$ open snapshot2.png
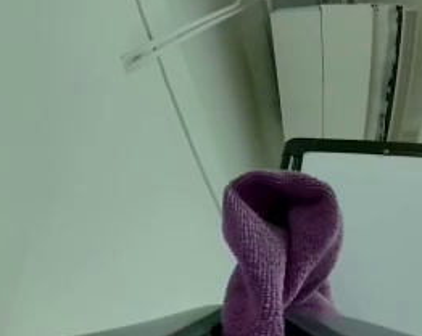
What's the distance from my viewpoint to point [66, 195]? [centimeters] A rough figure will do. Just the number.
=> 48
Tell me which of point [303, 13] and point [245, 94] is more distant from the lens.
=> point [245, 94]
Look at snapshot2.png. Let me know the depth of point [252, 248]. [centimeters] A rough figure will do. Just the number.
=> 9
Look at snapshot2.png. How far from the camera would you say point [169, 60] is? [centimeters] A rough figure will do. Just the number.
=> 78
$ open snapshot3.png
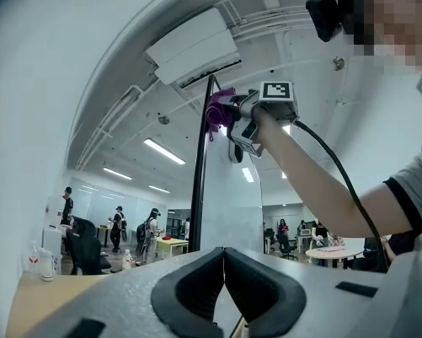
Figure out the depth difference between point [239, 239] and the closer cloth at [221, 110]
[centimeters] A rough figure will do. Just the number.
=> 12
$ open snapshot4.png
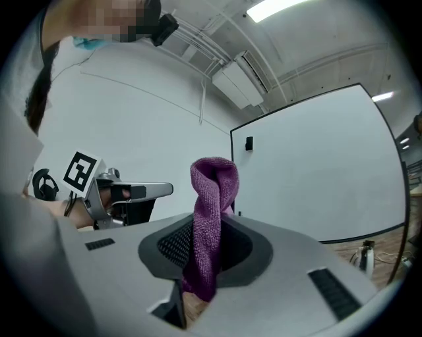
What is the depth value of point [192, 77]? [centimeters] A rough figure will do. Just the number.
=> 144
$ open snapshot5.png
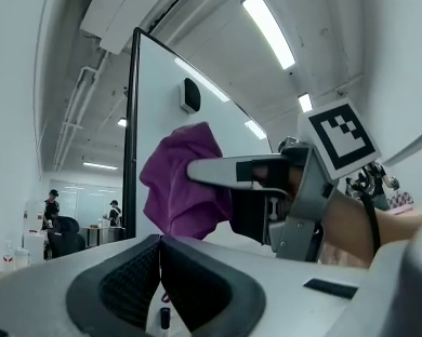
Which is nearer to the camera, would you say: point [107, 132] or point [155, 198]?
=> point [155, 198]
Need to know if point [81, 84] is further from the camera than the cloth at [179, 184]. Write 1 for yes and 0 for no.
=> 1
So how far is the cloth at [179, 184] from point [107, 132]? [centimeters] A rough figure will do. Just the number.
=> 467
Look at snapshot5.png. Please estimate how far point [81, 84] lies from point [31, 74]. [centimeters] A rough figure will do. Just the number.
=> 106
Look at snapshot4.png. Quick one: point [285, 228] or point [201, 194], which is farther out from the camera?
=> point [285, 228]
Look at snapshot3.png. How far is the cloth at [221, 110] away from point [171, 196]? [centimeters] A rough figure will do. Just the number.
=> 571
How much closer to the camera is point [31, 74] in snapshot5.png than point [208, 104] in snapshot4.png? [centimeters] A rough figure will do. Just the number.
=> 105
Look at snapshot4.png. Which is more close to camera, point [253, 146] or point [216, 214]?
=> point [216, 214]
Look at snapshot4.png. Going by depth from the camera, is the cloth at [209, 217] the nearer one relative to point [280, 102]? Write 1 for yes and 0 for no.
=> 1
